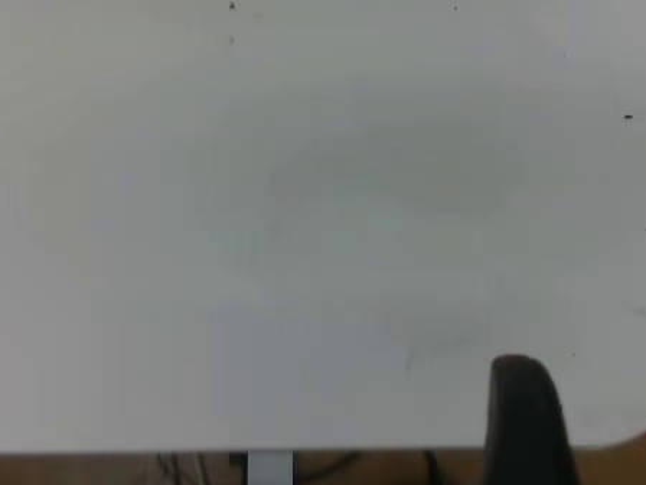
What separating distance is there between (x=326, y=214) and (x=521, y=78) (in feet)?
0.40

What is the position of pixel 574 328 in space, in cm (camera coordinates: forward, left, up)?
(40.9, -11.8, -4.0)

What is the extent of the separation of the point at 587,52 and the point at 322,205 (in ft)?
0.52

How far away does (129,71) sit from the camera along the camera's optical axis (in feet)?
1.52

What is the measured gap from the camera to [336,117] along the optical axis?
446 mm

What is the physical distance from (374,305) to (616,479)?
3.021 ft

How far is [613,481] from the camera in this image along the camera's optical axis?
3.957 ft

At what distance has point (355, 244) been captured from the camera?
429mm

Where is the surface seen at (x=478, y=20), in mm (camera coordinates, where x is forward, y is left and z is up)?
(453, -80, 115)

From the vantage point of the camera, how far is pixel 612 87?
0.44m

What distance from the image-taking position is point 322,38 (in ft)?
1.50

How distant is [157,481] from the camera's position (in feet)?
4.13

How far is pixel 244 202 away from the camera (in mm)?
439

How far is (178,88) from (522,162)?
0.588 ft

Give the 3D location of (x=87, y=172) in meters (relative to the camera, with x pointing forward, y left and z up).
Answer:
(0.450, 0.117, 0.035)

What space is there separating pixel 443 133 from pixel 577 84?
0.239ft

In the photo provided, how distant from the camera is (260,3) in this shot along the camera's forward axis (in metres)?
0.47

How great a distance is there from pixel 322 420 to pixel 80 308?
0.13 m
